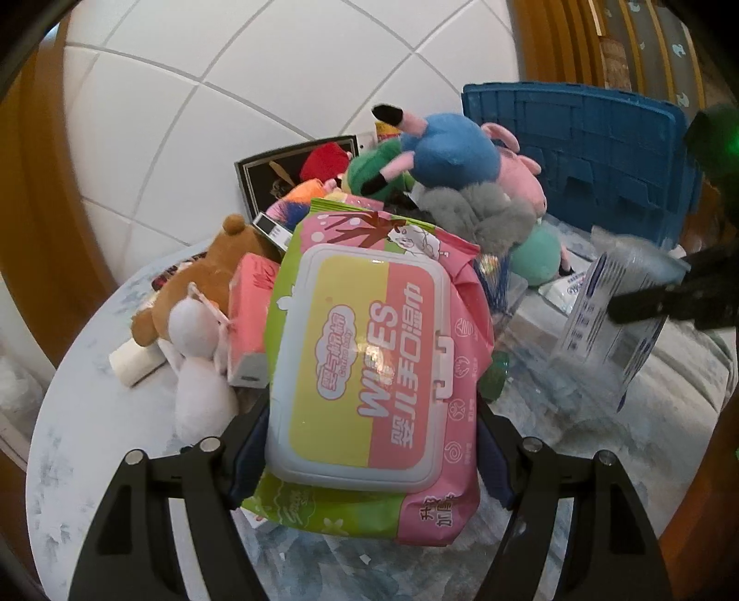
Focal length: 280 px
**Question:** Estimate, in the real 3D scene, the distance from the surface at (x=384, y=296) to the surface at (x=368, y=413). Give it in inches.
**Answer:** 1.7 inches.

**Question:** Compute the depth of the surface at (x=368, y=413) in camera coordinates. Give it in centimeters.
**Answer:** 8.9 centimeters.

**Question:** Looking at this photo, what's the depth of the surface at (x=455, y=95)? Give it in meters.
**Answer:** 0.666 meters.

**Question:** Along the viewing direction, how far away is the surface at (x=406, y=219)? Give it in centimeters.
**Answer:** 12.8 centimeters.

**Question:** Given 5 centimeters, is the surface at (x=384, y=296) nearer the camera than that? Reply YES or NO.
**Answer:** NO.

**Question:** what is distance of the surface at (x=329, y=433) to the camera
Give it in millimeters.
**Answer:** 86 millimeters.

